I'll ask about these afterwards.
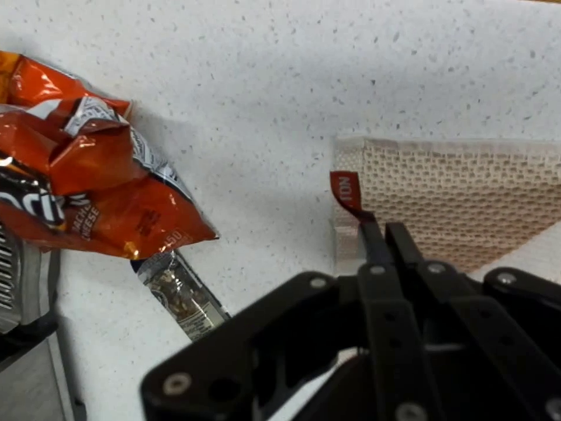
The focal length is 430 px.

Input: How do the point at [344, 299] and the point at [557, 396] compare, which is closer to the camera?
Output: The point at [557, 396].
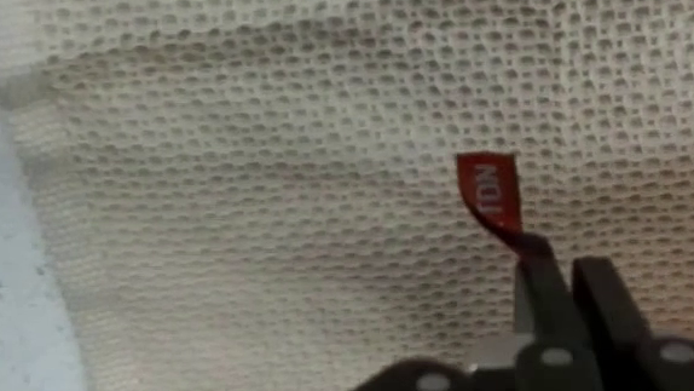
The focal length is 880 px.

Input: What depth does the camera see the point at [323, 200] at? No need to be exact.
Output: 10 inches.
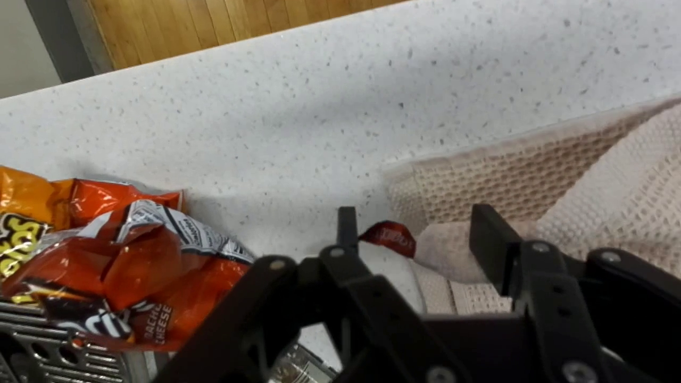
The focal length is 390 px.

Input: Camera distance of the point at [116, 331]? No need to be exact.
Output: 8 inches.
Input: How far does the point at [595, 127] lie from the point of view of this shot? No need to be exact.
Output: 7 inches.
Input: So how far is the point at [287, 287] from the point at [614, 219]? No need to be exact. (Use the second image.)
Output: 4 inches.
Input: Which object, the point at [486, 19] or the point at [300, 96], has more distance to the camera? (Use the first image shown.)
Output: The point at [300, 96].
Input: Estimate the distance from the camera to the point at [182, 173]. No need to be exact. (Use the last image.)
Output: 10 inches.
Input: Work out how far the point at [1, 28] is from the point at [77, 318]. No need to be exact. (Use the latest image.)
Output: 53 inches.
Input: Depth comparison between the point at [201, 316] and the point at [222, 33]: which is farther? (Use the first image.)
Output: The point at [201, 316].
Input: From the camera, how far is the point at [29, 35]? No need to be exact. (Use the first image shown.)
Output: 12 inches.
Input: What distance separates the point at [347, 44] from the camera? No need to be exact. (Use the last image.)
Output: 8 inches.
